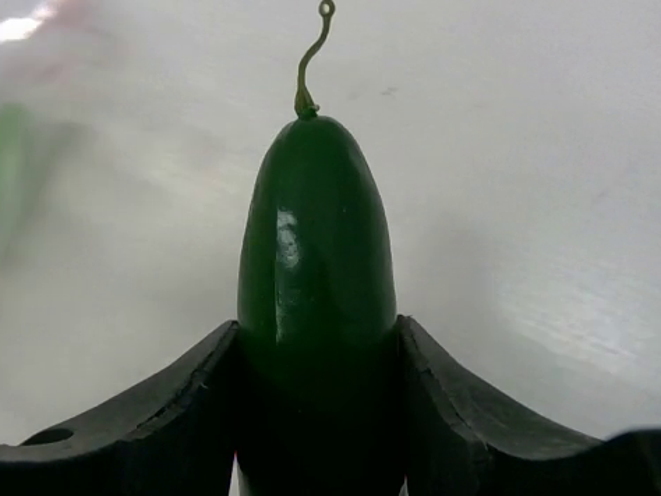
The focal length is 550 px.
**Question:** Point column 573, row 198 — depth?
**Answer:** Estimated at 23.7 centimeters.

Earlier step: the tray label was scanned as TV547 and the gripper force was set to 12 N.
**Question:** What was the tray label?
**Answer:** TV547

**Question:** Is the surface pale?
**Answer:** Yes, the surface is a pale greyish white.

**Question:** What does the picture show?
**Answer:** A dark gripper is closed around a shiny green cucumber-like object with a thin curly stem, over a pale surface.

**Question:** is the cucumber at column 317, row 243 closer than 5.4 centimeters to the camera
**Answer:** nope

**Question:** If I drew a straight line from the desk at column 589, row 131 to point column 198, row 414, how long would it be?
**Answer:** It comes to 21.1 centimeters.

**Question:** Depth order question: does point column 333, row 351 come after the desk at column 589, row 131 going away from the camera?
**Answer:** nope

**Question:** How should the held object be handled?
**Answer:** Grip it firmly but gently around its body, and avoid pulling on the thin stem.

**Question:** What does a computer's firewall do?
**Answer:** It monitors network traffic and blocks connections that break its security rules.

